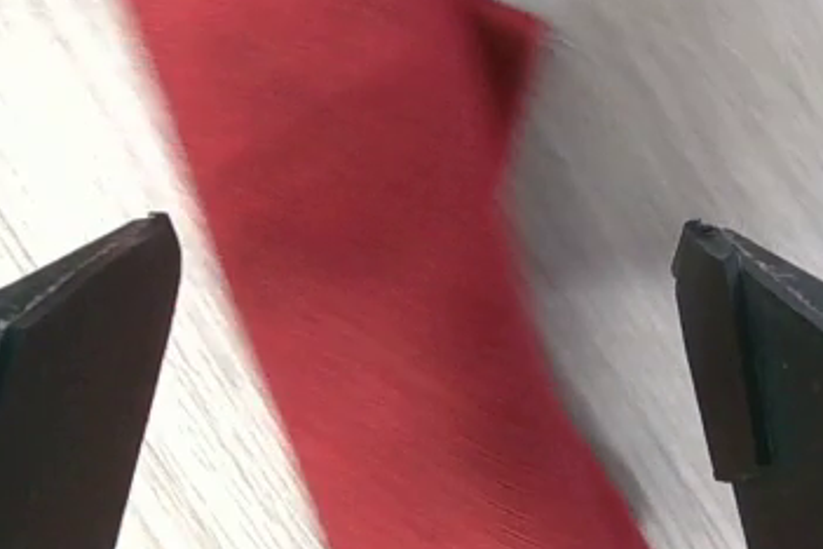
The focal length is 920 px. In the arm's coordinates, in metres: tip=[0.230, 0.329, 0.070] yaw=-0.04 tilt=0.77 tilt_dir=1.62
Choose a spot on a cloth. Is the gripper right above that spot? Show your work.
Cloth: pixel (343, 85)
Where the gripper would land: (436, 233)
Offset right in the image: about -0.017 m
Offset up in the image: about 0.026 m
Image right, in the arm's axes = (cos(yaw), sin(yaw)) = (cos(-0.04), sin(-0.04)) = (0.999, -0.040)
Image up, in the arm's axes = (-sin(yaw), cos(yaw)) = (0.040, 0.999)
Move = offset right * image right + offset up * image up = -0.017 * (0.999, -0.040) + 0.026 * (0.040, 0.999) = (-0.016, 0.027) m
New position = tip + move = (0.230, 0.329) + (-0.016, 0.027) = (0.214, 0.356) m
Distance to move = sqrt((-0.016)^2 + 0.027^2) = 0.031 m
Lined up (within 0.02 m)? 0.031 >= 0.02, so no
